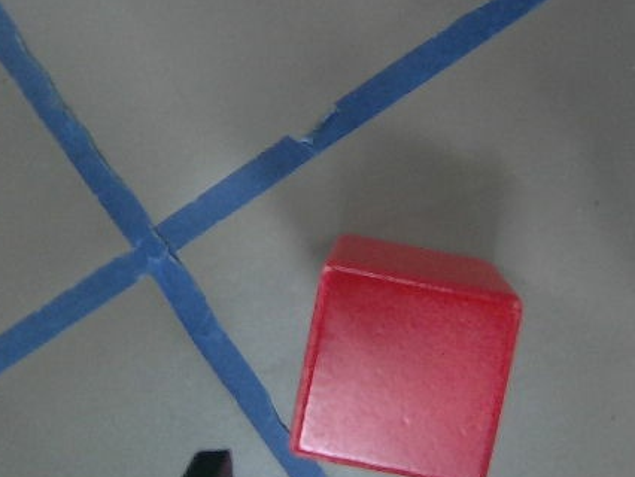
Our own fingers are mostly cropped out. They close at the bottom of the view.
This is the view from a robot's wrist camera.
Compute the displacement from the fingertips to the red block in the end-effector frame. In cm, please.

Estimate: 0.6 cm left, 2.6 cm up and 0.9 cm forward.

